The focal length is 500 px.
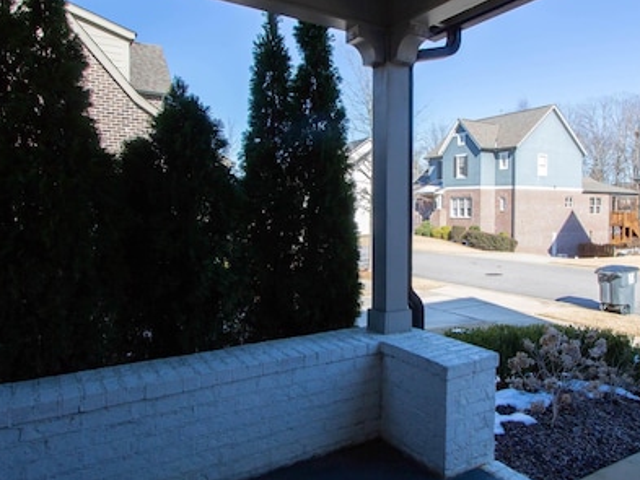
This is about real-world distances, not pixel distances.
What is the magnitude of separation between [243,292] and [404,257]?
108 centimetres

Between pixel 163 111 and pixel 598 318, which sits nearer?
pixel 163 111

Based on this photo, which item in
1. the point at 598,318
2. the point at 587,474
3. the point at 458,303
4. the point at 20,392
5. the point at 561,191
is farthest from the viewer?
the point at 561,191

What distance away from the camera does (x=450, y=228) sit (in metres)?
25.9

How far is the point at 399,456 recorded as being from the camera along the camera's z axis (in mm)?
2983

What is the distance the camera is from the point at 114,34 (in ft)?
33.3

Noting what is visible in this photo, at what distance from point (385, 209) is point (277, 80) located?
48.7 inches

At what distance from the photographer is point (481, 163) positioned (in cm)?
2476

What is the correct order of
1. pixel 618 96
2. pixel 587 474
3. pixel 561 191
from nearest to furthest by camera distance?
1. pixel 587 474
2. pixel 561 191
3. pixel 618 96

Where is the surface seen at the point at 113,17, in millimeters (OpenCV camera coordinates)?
(-4071, -4494, 10694)

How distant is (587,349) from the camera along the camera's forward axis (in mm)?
4747

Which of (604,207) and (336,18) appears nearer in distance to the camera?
(336,18)

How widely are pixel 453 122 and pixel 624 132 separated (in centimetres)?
1519

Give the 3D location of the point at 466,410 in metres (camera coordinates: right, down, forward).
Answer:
(0.82, 0.95, 2.71)

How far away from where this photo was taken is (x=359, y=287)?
3697 millimetres

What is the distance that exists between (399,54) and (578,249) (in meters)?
21.9

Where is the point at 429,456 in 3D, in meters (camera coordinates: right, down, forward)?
(0.63, 1.22, 2.81)

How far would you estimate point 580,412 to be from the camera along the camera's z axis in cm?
383

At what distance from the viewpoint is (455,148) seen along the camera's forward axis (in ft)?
87.0

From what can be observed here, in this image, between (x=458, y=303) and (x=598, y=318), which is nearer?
(x=598, y=318)

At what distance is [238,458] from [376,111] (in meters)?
2.24

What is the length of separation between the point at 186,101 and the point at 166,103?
12 centimetres

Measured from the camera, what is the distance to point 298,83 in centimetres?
364
